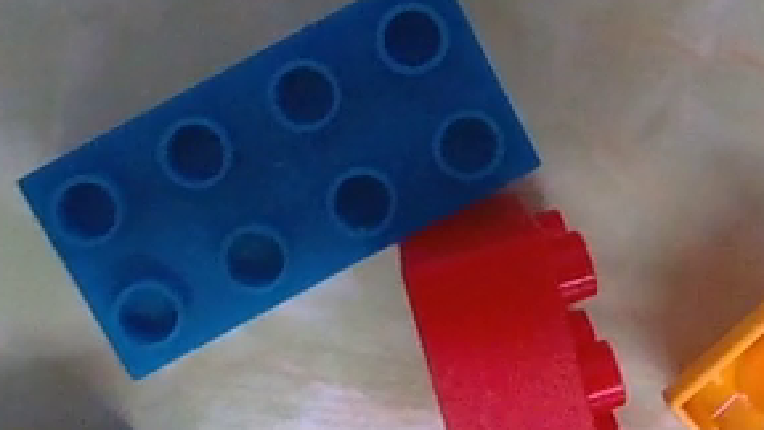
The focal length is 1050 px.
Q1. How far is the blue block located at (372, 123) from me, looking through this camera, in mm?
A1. Around 141 millimetres.

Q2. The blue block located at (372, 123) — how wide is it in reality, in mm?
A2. It measures about 31 millimetres.

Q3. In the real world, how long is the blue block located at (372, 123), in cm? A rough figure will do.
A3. Approximately 6 centimetres.

